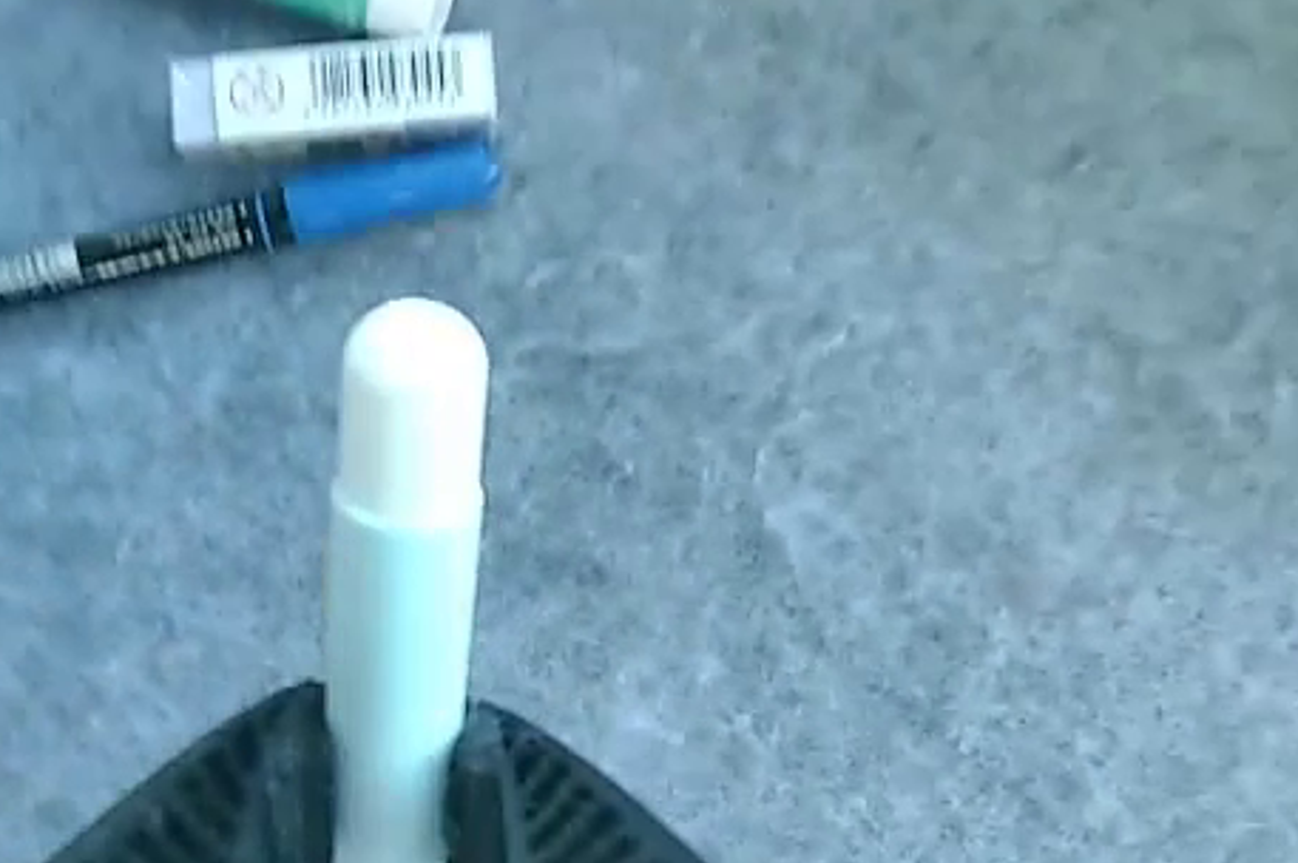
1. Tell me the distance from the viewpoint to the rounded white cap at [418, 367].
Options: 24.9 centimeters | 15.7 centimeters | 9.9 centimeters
9.9 centimeters
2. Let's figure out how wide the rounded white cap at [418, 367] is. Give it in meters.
0.011 meters
